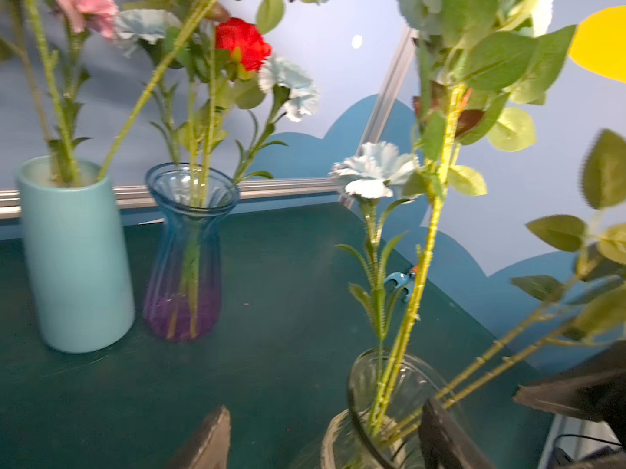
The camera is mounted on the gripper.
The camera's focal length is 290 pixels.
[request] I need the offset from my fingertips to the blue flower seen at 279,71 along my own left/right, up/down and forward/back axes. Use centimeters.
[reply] About 4.7cm to the left, 9.4cm up and 27.3cm forward.
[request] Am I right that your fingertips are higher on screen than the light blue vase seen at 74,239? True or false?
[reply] False.
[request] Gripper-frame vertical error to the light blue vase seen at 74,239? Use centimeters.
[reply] The gripper's vertical error to the light blue vase seen at 74,239, expressed in its own frame, is 3.9cm down.
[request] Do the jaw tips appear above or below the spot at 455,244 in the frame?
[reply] The jaw tips appear below the spot at 455,244 in the frame.
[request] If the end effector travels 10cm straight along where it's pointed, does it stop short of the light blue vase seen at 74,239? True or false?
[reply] true
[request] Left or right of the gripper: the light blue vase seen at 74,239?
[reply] The answer is left.
